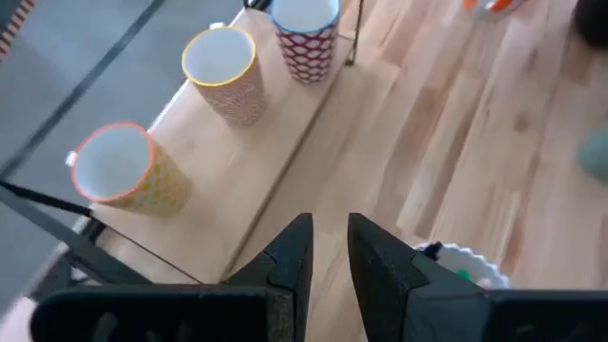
Q1. If you extend the line from the orange-rimmed cup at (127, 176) through the red-patterned mug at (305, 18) beyond the red-patterned mug, does it keep heading left or right horizontally?
A1. Right

Q2. If the image were mistakenly rotated 180 degrees, which side of centre would the orange-rimmed cup land on, left or right?
A2. Right

Q3. Turn the image upside down: which of the orange-rimmed cup or the red-patterned mug would now appear higher?
A3. The orange-rimmed cup

